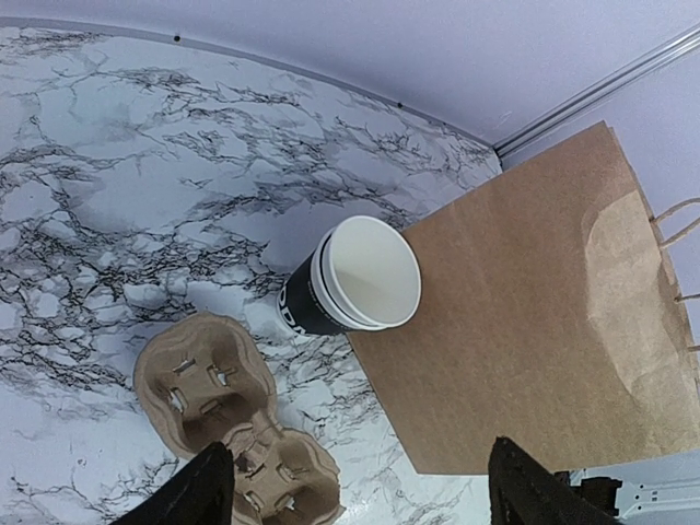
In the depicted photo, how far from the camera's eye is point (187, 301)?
0.307 metres

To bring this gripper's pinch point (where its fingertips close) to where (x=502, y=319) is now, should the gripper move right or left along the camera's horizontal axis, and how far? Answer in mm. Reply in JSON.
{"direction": "right", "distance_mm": 112}

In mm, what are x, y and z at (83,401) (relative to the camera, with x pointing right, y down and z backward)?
(-217, 105, -225)

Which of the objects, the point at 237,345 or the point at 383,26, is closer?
the point at 237,345

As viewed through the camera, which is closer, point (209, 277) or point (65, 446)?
point (65, 446)

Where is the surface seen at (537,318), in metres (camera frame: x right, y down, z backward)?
(0.134, 0.036, -0.250)

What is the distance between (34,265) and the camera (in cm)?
22.9

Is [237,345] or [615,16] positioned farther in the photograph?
[615,16]

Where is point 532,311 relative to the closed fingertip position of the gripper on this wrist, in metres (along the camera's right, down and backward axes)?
(0.129, -0.023, -0.159)

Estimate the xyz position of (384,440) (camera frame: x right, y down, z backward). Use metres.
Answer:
(0.030, 0.188, -0.379)

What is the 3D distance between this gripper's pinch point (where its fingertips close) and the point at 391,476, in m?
0.329

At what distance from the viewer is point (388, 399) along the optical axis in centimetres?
38.2

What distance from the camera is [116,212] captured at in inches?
11.35

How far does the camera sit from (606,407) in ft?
0.732

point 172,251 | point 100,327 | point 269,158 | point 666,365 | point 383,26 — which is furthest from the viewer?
point 383,26

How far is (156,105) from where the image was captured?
0.342 m

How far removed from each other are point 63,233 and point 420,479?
1.495 ft

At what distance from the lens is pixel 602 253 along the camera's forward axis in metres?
0.207

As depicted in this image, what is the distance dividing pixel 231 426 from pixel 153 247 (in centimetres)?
17.2

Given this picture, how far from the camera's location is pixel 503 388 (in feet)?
0.930

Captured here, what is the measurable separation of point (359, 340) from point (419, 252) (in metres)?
0.128

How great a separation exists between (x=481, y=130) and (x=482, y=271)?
0.632 metres

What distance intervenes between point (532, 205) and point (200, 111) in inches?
14.21

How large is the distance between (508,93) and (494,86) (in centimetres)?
4.3

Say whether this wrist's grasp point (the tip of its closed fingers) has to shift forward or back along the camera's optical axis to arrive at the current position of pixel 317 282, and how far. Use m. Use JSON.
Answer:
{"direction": "forward", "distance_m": 0.182}

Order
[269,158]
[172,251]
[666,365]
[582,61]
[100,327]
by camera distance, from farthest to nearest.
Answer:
[582,61] → [269,158] → [172,251] → [100,327] → [666,365]

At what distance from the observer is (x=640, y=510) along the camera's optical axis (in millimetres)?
356
